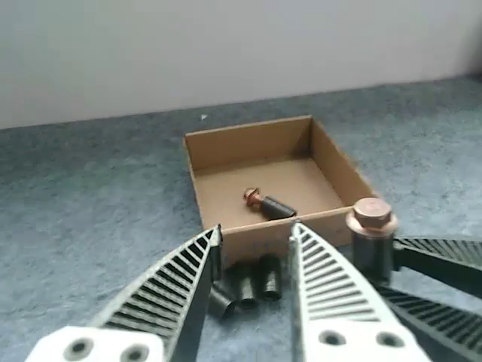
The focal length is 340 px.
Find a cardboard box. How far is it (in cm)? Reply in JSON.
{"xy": [287, 157], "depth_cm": 41.8}
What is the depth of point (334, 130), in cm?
46.7
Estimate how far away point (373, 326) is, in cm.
7.6
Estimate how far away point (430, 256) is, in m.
0.156
